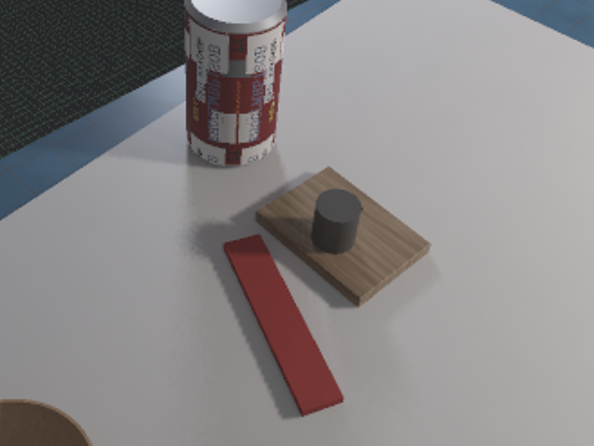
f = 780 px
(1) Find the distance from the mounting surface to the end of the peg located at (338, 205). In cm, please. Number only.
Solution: 3.1
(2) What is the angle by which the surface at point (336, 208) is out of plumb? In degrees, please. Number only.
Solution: 90
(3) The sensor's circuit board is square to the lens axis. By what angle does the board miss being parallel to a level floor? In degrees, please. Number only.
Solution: 43
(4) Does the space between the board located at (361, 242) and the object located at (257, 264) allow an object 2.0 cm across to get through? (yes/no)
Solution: no
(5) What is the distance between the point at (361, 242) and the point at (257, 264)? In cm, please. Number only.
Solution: 7.2
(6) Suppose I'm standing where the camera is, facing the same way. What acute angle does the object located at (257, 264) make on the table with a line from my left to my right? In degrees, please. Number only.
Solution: 67
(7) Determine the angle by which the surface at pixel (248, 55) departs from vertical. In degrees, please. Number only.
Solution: 0
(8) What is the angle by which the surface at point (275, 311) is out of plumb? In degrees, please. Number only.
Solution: 90
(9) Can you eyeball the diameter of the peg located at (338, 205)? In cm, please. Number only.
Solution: 3.0
